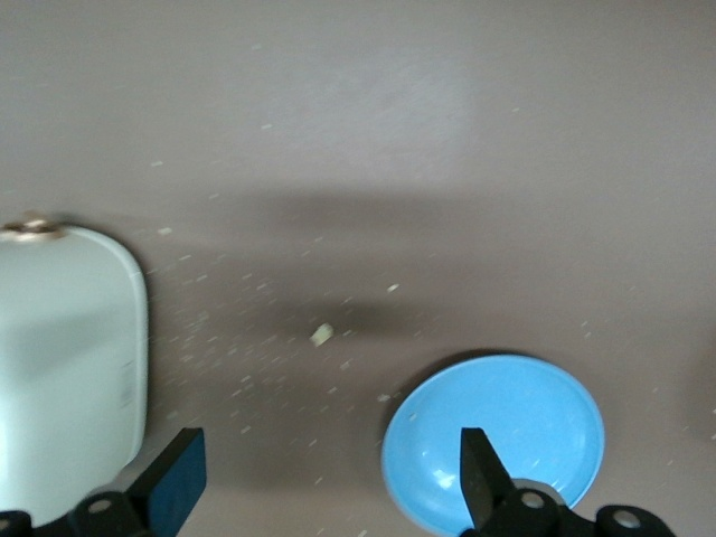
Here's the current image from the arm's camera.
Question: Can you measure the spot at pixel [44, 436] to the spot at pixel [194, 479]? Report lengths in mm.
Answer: Around 184 millimetres.

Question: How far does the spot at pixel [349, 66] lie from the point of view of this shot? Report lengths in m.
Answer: Its depth is about 0.328 metres.

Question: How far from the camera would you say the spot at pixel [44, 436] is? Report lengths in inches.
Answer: Roughly 10.2 inches.

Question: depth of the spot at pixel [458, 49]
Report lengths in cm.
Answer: 32.5 centimetres.

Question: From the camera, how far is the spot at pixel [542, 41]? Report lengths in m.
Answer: Depth: 0.323 metres.

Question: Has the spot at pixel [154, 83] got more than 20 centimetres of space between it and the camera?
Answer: yes

